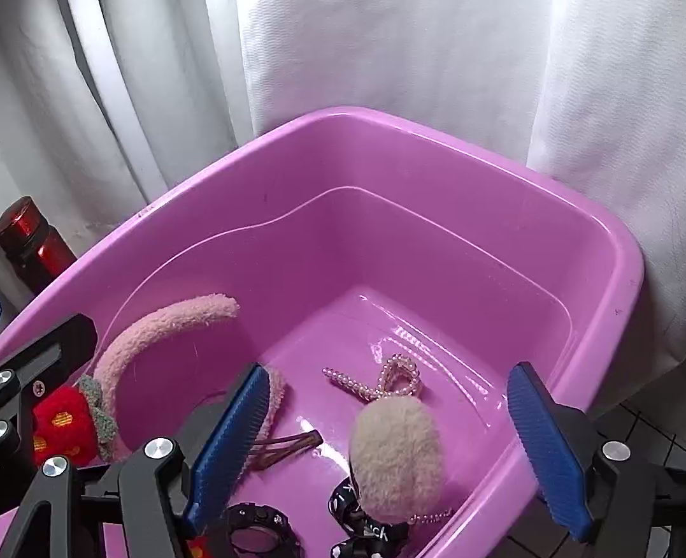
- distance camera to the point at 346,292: 39 centimetres
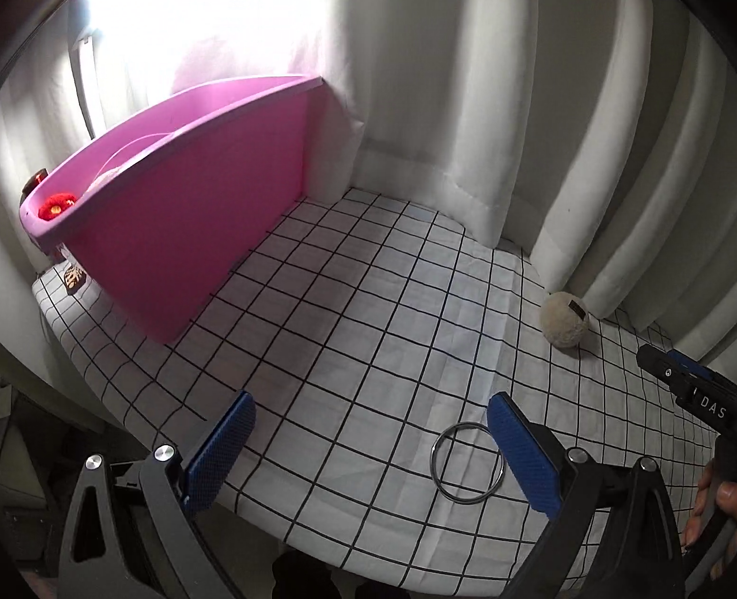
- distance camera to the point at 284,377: 25 centimetres
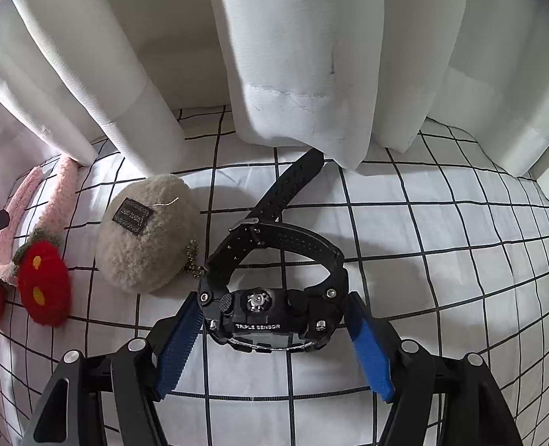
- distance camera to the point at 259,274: 14 centimetres
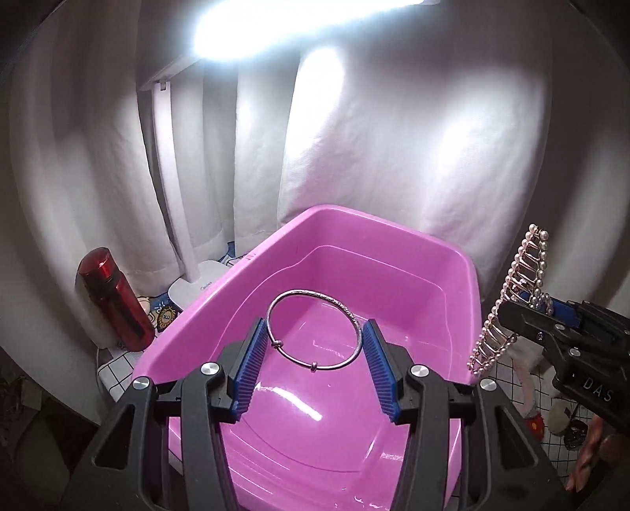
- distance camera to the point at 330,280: 42 centimetres
